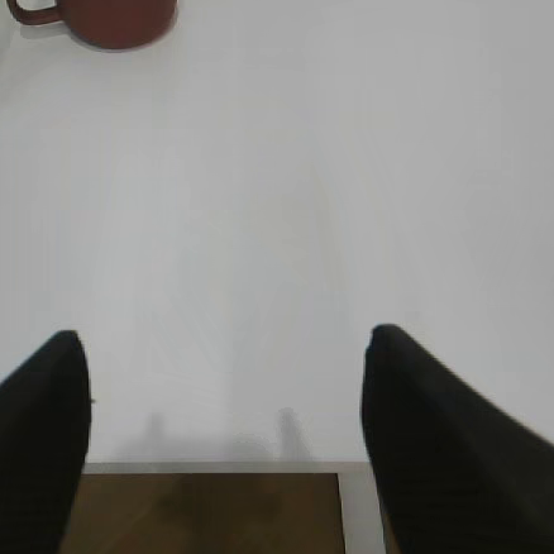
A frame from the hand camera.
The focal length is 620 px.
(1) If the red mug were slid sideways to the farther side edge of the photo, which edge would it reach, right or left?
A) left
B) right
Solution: B
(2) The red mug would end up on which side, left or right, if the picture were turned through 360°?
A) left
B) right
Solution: A
